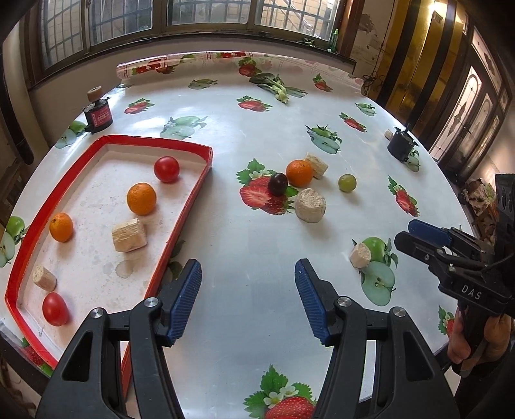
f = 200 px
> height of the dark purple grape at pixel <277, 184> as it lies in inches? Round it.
1
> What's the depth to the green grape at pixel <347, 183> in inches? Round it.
10
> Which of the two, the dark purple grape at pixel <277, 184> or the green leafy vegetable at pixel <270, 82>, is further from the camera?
green leafy vegetable
